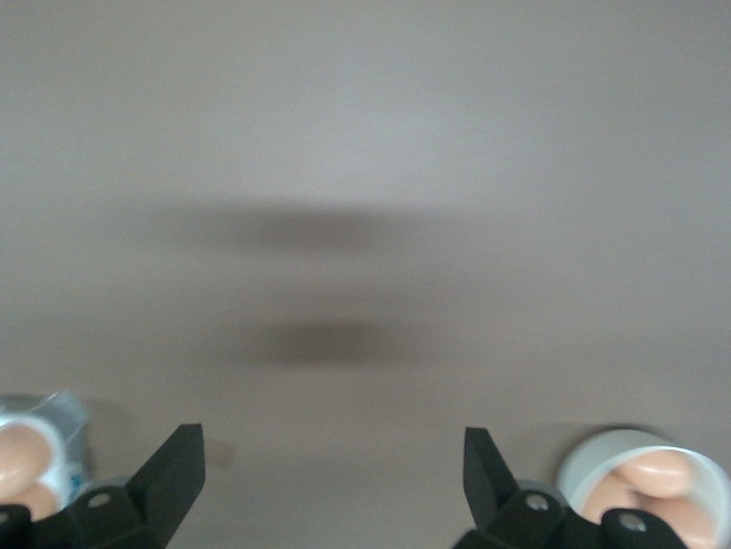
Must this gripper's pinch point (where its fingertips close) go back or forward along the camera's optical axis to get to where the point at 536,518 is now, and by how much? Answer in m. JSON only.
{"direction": "back", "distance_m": 0.065}

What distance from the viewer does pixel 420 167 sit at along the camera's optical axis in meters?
0.31

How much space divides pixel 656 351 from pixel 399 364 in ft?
0.67

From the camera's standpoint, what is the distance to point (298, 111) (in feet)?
1.00

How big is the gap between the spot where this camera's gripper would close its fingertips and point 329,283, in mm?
173

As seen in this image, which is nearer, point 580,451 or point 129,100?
point 129,100

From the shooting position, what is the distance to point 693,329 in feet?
1.13

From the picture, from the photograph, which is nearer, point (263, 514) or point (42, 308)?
point (42, 308)

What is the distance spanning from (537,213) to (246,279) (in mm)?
219

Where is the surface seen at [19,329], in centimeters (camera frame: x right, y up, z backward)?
(-26.0, -4.0, -32.7)

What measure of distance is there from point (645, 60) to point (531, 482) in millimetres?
332

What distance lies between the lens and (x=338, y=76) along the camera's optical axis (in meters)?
0.30

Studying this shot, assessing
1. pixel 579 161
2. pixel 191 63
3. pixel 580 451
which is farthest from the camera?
pixel 580 451

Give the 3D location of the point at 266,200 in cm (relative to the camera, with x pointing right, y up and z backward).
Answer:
(-7.2, 5.4, -31.5)

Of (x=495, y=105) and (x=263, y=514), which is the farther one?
(x=263, y=514)

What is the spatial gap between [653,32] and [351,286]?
0.27 m

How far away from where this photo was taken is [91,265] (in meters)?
0.32

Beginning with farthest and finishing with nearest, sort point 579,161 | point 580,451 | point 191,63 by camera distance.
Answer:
point 580,451
point 579,161
point 191,63

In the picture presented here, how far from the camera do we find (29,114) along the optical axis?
299 millimetres

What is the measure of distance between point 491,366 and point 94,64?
1.165 feet

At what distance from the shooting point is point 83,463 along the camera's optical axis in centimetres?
33.9

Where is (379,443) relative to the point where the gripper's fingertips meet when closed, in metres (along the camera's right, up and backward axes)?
(0.020, -0.074, -0.190)

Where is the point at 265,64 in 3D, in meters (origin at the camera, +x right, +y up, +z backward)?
(-0.070, 0.143, -0.297)

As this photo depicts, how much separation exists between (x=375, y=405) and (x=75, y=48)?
327 mm

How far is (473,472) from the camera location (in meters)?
0.13

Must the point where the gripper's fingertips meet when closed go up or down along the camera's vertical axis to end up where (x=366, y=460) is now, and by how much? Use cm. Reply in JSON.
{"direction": "down", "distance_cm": 8.9}

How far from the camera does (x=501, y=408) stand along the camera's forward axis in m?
0.35
